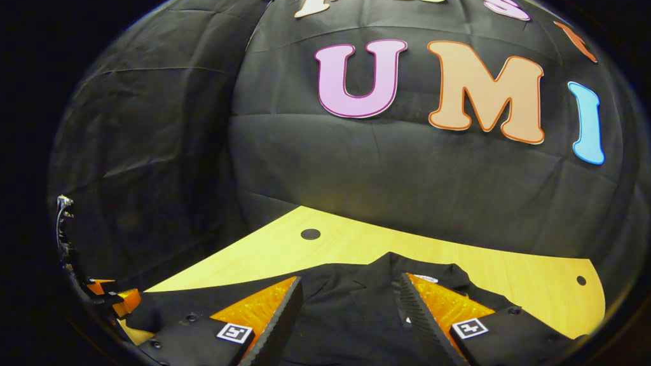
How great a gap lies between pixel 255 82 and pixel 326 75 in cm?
33.4

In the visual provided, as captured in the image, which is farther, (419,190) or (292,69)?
(292,69)

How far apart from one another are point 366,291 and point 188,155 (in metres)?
0.861

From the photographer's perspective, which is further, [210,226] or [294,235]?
[210,226]

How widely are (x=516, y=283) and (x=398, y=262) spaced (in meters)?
0.312

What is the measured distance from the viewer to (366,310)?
0.897ft

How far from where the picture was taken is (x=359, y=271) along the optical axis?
0.379 meters

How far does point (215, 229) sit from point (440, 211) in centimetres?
97.8

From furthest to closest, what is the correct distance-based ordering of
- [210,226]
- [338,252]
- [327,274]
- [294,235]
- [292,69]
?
[210,226], [292,69], [294,235], [338,252], [327,274]

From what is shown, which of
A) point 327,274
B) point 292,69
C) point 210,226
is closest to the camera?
point 327,274

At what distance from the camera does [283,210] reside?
2.731 feet

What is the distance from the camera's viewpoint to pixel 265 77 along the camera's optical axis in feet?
2.375

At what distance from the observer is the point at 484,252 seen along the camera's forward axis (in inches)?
16.51

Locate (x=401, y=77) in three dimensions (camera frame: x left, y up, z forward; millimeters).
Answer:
(-204, 352, 507)

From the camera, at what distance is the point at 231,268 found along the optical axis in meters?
0.380

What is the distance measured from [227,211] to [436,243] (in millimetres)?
929

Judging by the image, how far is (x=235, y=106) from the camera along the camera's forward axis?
2.721ft

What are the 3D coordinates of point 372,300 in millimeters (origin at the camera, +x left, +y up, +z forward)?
(-76, -224, 295)

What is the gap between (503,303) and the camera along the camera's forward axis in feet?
0.722

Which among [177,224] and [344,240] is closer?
[344,240]

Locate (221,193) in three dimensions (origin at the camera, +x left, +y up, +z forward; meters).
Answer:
(0.505, -0.042, 0.928)

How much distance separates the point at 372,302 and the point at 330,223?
0.346 m

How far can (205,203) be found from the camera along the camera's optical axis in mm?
859
